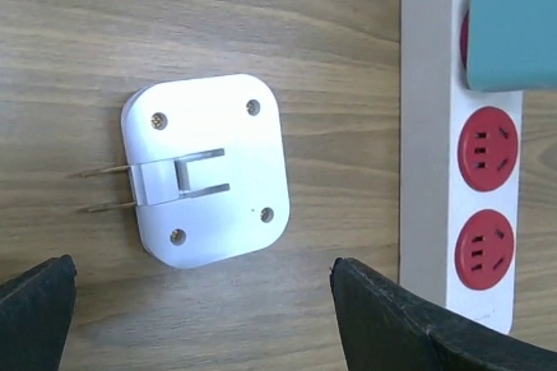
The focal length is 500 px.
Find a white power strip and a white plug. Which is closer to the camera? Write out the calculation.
White power strip: at (439, 200), depth ≈ 21.5 cm
White plug: at (200, 137), depth ≈ 17.1 cm
Compare the depths: 17.1 < 21.5
Closer: white plug
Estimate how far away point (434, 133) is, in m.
0.21
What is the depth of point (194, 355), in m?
0.20
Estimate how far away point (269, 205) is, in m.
0.19
